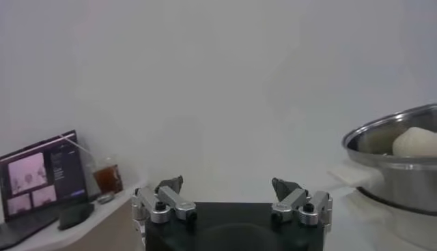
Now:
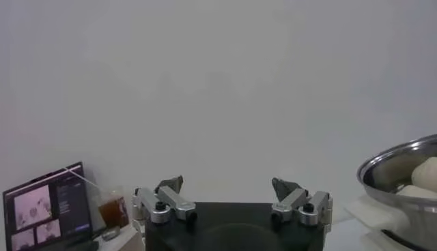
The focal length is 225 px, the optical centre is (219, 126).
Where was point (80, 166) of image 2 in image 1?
[74, 134]
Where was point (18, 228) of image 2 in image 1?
[13, 192]
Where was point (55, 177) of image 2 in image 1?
[49, 145]
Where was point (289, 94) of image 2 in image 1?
[283, 67]
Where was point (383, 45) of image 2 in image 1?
[379, 19]
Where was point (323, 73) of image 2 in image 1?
[319, 46]
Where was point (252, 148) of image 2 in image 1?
[244, 120]
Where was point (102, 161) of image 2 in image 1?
[96, 130]
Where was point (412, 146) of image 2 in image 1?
[397, 118]
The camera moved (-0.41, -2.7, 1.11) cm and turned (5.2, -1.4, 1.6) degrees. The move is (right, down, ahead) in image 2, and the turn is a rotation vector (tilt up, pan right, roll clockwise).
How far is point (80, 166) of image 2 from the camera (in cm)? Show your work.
Match in image 1: (74, 134)
Lens distortion: small
Without the rotation = (74, 134) rotated by (-5.2, 1.4, -1.6) degrees = (81, 158)
Disparity in y = 158 - 166 = -8 px, too small to triangulate
Depth ≈ 79.2 cm
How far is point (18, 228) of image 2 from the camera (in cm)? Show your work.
Match in image 1: (13, 192)
Lens distortion: small
Without the rotation = (13, 192) rotated by (-5.2, 1.4, -1.6) degrees = (19, 219)
Disparity in y = 219 - 228 = -9 px, too small to triangulate
Depth ≈ 81.0 cm
